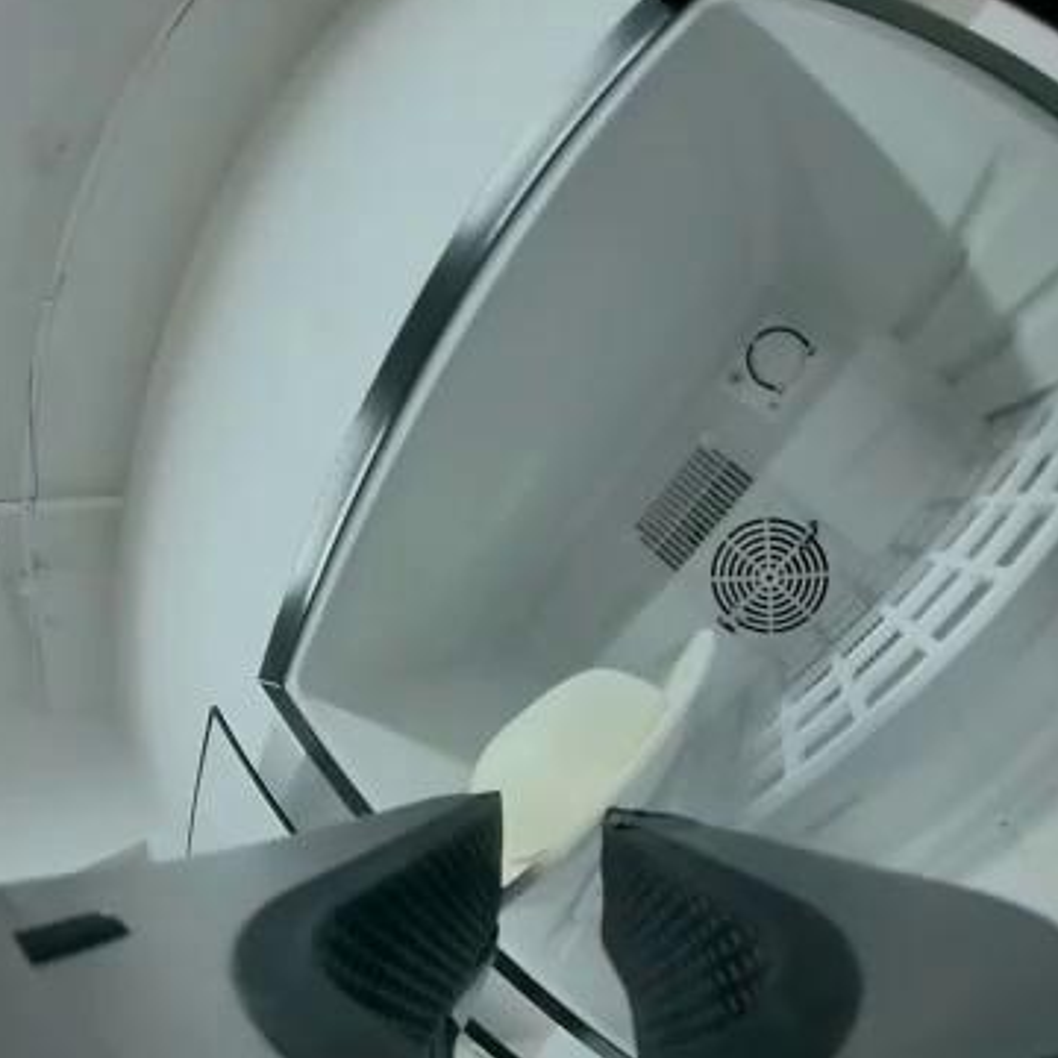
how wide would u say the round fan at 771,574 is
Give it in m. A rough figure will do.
Around 0.08 m across.
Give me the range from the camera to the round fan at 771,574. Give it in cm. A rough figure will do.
About 28 cm.
